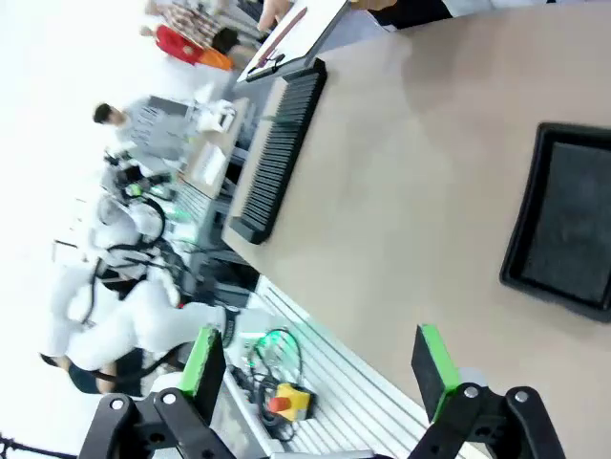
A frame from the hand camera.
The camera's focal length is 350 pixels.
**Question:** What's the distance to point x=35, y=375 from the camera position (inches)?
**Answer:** It's 102.7in away.

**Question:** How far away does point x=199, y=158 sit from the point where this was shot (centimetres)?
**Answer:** Depth: 228.7cm.

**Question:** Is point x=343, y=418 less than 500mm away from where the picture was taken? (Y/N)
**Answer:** N

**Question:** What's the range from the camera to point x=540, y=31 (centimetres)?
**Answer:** It's 33.4cm away.

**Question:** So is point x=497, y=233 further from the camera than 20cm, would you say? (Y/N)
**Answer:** Y

